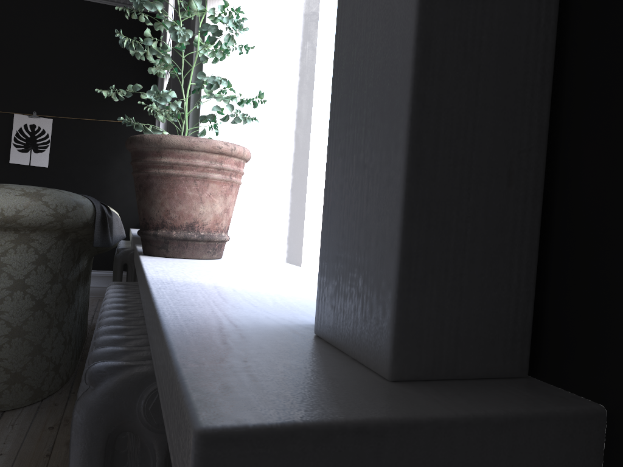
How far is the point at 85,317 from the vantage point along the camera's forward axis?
4.07 metres

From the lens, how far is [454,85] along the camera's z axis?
42cm

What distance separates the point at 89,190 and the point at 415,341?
671 centimetres

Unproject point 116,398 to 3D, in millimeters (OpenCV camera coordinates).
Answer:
(-270, 214, 748)

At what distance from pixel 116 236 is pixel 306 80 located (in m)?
1.68

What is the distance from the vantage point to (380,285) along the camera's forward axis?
439 millimetres

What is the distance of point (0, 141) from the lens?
6.16m

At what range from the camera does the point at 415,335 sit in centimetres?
42

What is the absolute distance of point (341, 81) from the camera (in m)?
0.55

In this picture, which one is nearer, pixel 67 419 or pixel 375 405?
pixel 375 405

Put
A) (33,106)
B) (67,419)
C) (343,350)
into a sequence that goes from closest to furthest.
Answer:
(343,350) → (67,419) → (33,106)

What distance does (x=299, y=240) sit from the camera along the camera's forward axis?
85.2 inches

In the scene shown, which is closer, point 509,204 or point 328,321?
point 509,204

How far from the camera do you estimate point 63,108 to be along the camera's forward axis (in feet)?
20.9

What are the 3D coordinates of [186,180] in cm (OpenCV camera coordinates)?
(-35, -18, 151)

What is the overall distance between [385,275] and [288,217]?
1721 millimetres

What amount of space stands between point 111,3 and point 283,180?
5541 mm

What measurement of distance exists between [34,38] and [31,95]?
66 cm

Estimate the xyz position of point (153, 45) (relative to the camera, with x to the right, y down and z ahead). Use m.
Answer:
(-0.47, -0.59, 1.61)

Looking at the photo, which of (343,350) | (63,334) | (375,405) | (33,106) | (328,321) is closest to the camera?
(375,405)

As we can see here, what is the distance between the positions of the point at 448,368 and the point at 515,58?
0.84 feet

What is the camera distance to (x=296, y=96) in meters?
2.13

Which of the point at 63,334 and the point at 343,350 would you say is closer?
the point at 343,350
